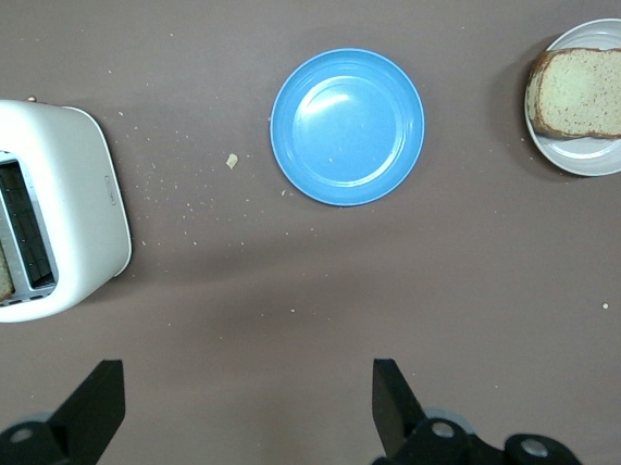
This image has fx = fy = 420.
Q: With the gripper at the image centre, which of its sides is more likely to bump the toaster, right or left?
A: Left
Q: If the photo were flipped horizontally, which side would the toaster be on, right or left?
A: Right
